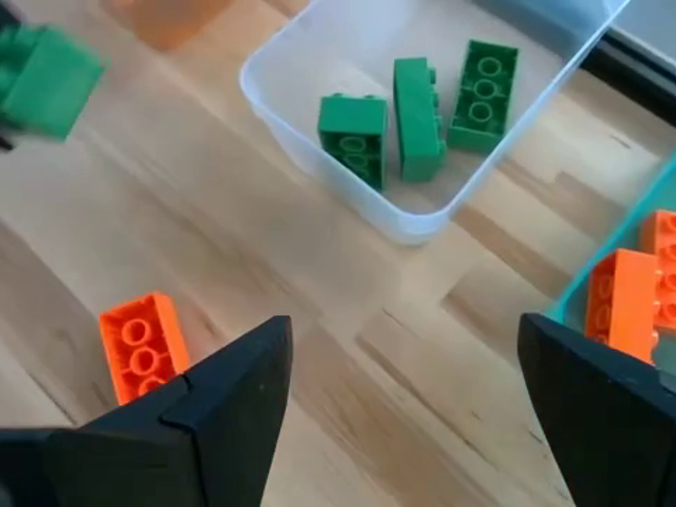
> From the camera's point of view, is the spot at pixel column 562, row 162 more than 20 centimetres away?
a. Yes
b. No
a
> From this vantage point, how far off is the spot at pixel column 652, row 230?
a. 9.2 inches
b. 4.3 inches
a
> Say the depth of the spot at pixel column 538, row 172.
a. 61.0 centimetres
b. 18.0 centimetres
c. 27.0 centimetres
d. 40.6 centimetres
c
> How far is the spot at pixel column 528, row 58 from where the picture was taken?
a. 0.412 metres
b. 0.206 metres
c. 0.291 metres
c
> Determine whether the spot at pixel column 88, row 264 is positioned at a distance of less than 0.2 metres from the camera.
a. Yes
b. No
b
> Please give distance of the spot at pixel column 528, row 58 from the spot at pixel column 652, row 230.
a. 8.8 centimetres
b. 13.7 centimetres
b
